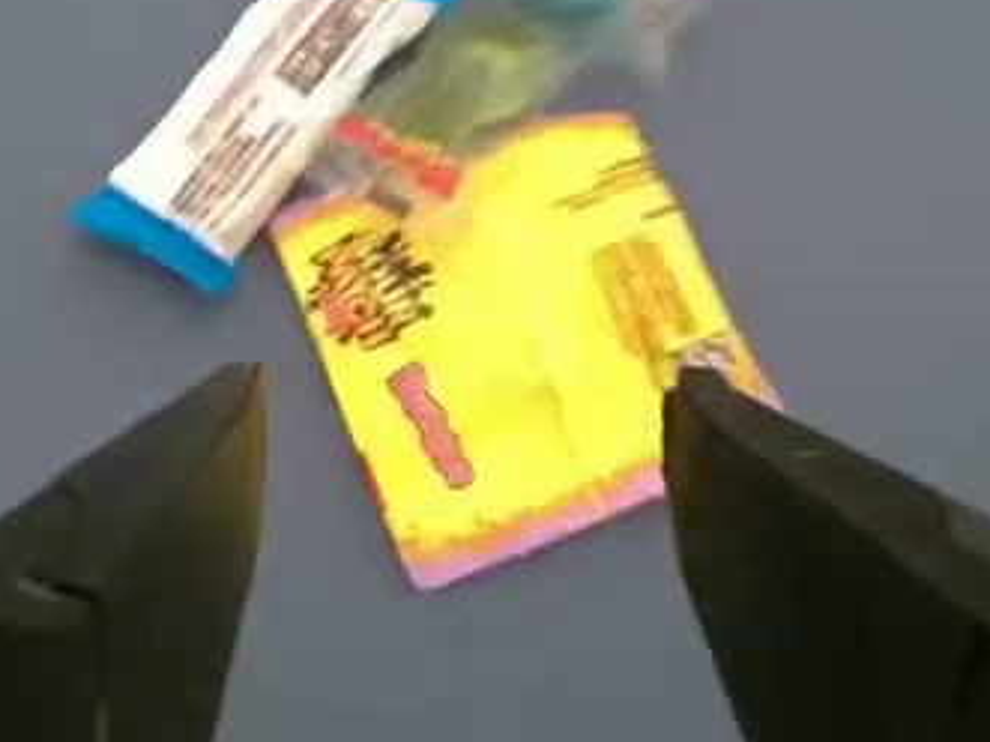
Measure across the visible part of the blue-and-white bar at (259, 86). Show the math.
Physical span: about 2.8 cm
Edges: (213, 51), (324, 137)
Span in the image = sqrt((324 - 213)^2 + (137 - 51)^2) = 140 px
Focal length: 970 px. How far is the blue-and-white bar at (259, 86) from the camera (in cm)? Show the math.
Distance = focal length * physical span / span in the image = 970 * 2.8 / 140 = 19.4 cm
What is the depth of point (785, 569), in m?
0.079
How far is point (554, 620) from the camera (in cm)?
17.4
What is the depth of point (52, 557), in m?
0.062
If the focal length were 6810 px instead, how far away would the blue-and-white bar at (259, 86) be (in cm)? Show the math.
Distance = focal length * physical span / span in the image = 6810 * 2.8 / 140 = 136.2 cm
